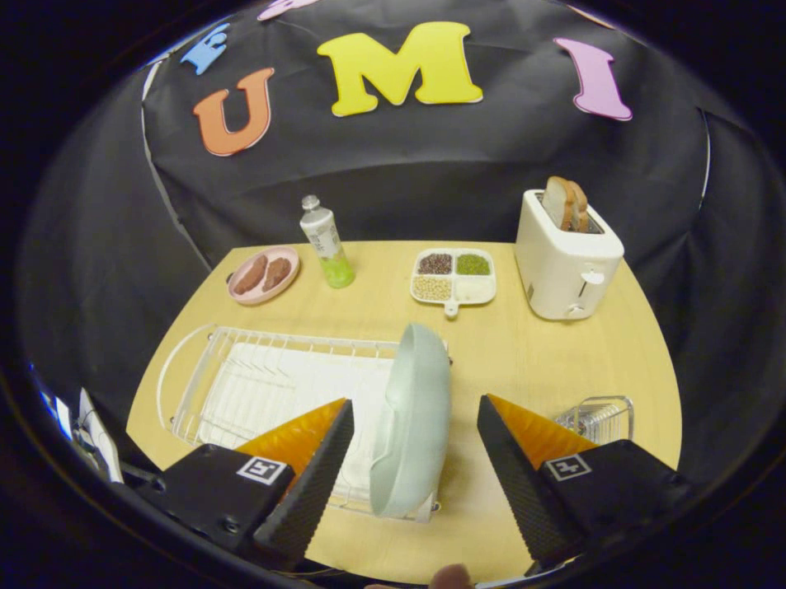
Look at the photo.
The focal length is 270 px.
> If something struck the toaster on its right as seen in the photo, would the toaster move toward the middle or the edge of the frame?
The middle.
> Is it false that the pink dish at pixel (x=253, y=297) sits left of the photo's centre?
No.
